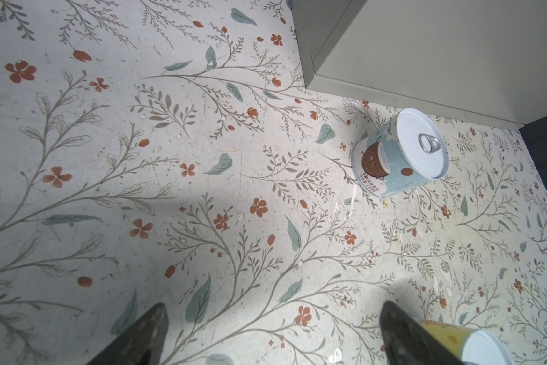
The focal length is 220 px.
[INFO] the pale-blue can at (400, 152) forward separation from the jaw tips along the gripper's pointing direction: 5.3 inches
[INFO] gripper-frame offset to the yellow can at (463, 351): right 5.8 inches, down 3.4 inches, forward 1.3 inches
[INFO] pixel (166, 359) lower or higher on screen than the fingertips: lower
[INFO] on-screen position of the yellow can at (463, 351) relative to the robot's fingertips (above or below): below
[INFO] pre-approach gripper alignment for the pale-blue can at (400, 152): right 4.8 inches, up 1.1 inches
